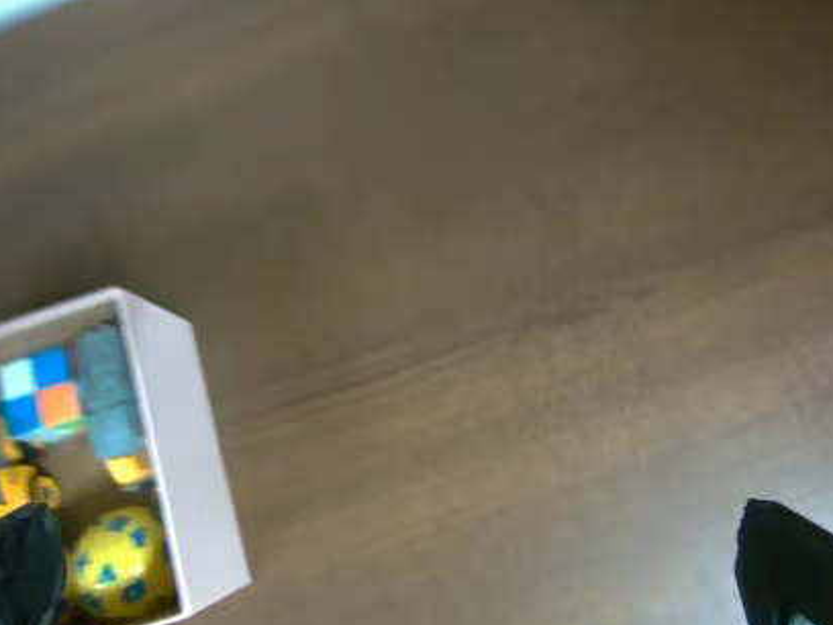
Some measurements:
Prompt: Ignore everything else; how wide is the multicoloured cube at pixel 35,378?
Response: approx. 5.5 cm

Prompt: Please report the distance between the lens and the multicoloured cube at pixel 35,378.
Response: approx. 43.0 cm

